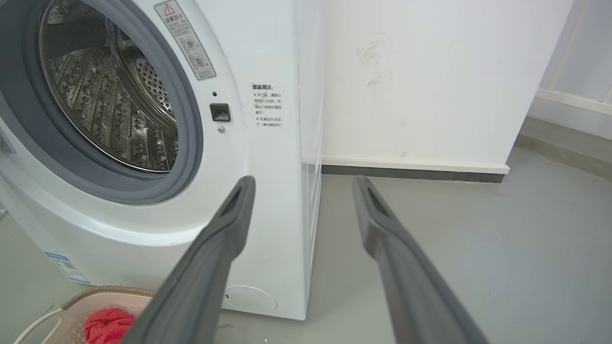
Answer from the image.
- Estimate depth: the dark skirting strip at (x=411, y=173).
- Approximately 96.2 cm.
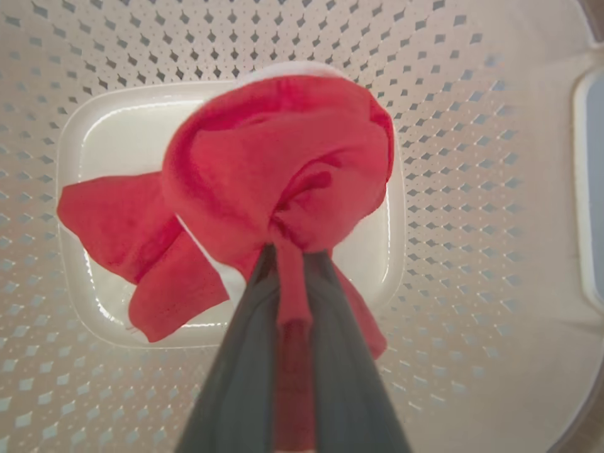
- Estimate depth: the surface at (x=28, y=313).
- Approximately 18.4 cm.
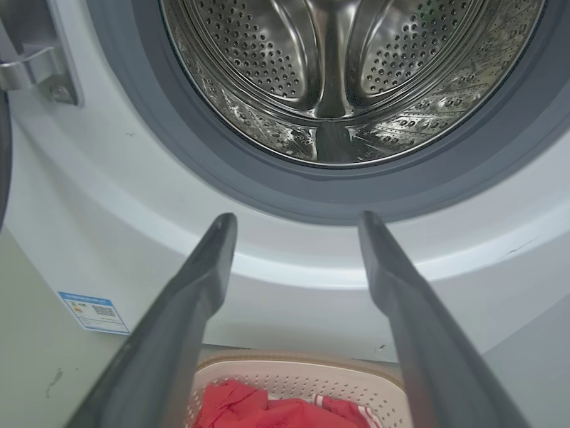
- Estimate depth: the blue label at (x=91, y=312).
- Approximately 44.2 cm.
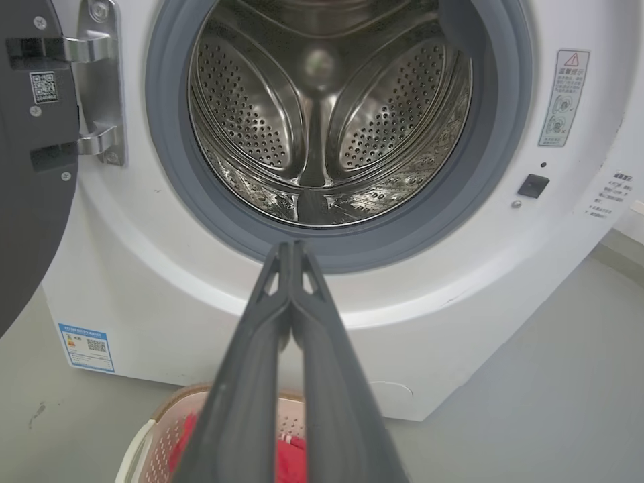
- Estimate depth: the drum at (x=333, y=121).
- Approximately 68.0 cm.
